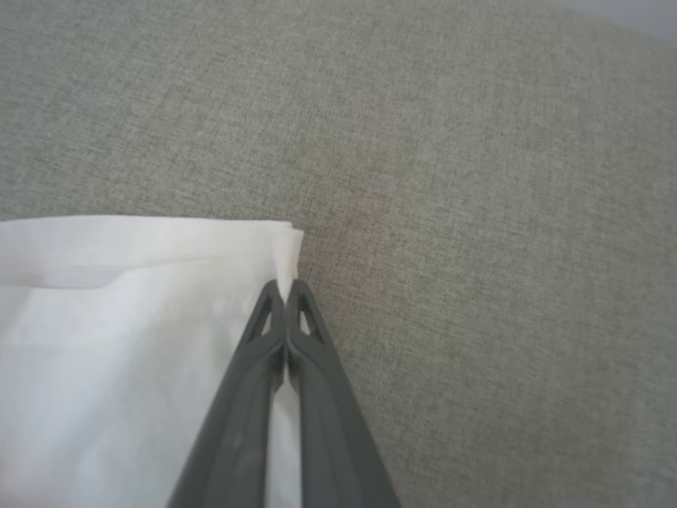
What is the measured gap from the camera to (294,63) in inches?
4.94

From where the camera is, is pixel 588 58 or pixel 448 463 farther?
pixel 588 58

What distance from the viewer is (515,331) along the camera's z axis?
0.11 metres

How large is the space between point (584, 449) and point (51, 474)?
0.15m

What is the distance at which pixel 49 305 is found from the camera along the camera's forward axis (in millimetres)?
90

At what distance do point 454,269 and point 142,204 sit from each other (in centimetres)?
10.1

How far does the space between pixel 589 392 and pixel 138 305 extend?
134 millimetres

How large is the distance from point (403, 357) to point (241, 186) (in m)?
0.07

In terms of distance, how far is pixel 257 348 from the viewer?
7.3 cm

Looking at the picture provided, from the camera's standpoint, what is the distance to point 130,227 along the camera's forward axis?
10.0cm

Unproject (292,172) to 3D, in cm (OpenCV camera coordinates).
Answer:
(-1.5, -2.7, 11.3)

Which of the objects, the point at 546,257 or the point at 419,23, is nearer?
the point at 546,257

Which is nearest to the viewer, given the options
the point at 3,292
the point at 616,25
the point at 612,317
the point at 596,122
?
the point at 3,292

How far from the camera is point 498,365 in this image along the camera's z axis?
107 millimetres

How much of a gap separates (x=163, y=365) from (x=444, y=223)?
95 millimetres

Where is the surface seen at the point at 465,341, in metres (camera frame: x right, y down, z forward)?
(0.037, 0.026, 0.107)

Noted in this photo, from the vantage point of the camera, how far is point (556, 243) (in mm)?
119

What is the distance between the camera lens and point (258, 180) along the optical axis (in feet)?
0.36

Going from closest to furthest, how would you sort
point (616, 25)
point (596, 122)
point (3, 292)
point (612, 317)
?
point (3, 292) → point (612, 317) → point (596, 122) → point (616, 25)

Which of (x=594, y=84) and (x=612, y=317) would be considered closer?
(x=612, y=317)

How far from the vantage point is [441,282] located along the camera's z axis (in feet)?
0.36

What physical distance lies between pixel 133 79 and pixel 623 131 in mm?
181

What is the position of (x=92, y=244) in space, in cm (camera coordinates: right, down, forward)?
(-7.5, -0.3, 9.7)
